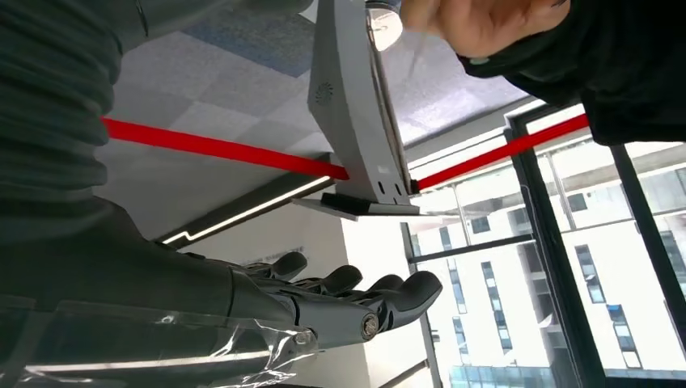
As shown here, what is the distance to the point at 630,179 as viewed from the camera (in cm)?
294.6

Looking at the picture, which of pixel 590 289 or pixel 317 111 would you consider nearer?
pixel 317 111

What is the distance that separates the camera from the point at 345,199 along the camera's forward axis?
123.4 centimetres

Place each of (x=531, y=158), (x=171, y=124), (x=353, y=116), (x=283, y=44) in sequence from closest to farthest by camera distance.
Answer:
(x=353, y=116) → (x=283, y=44) → (x=171, y=124) → (x=531, y=158)

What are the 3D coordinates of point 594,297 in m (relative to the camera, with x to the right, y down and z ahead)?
(2.217, 0.867, 3.030)

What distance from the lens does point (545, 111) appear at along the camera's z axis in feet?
11.385

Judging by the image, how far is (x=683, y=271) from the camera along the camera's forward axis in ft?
8.900

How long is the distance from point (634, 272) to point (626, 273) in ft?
0.177

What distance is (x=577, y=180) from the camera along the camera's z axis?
128.64 inches

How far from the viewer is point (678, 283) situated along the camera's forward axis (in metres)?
2.669

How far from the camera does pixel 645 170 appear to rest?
2.963m

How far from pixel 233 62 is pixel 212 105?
521 mm

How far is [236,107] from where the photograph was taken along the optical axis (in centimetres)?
249.2

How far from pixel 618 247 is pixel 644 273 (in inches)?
10.19

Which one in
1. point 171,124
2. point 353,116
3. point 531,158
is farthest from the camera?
point 531,158

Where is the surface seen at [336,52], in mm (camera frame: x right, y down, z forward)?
(-20, -578, 1369)

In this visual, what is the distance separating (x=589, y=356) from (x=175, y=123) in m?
3.849

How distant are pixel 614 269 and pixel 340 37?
3099 millimetres

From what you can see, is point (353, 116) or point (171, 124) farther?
point (171, 124)

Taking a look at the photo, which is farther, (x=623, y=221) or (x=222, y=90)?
(x=623, y=221)

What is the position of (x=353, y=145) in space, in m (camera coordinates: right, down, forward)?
(0.041, -0.194, 1.280)

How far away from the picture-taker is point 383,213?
115.2 centimetres

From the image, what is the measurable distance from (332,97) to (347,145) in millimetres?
221
